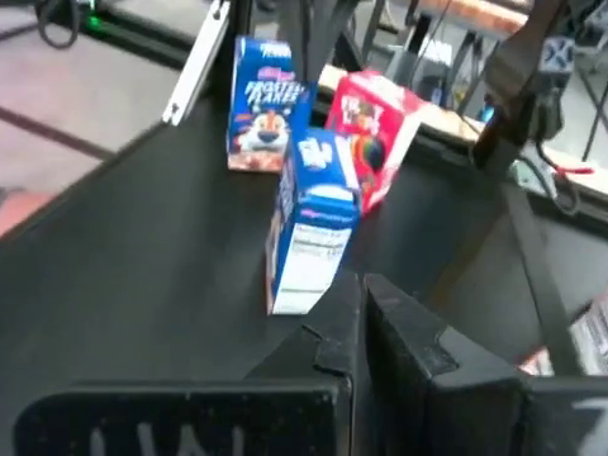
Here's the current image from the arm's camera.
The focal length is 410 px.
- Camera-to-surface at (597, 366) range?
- I'd estimate 19.4 centimetres.
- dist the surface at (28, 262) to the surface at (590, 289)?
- About 51.1 centimetres.
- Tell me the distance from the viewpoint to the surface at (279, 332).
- Around 30.7 centimetres.
